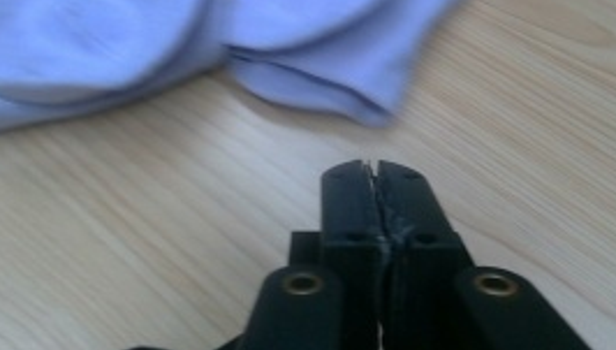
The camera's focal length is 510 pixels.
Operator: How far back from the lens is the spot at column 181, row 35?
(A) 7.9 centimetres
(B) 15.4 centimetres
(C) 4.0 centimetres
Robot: (B)
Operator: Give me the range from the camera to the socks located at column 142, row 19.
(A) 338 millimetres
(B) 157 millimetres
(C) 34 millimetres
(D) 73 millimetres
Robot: (B)
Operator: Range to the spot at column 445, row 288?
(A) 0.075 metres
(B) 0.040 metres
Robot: (A)
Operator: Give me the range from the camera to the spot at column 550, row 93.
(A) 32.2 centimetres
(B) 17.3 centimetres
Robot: (B)
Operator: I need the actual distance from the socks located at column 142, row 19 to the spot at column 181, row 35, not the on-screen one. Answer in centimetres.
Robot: 1.5 centimetres
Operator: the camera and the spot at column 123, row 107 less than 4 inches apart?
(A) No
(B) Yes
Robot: (A)
